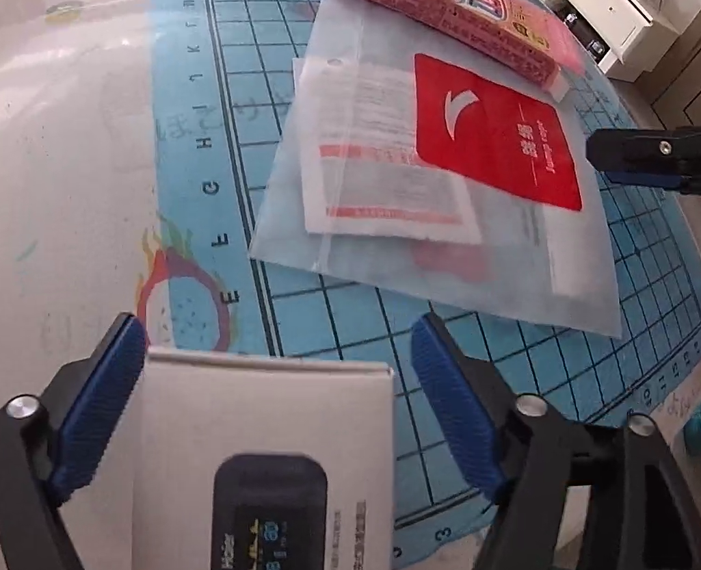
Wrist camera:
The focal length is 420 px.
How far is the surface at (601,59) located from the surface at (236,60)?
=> I'd say 161.7 cm.
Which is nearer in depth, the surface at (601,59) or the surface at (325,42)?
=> The surface at (325,42) is in front.
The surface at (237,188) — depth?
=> Roughly 15.4 cm from the viewpoint.
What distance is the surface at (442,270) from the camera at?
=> Depth: 16.8 cm.
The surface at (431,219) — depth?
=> Depth: 17.5 cm.
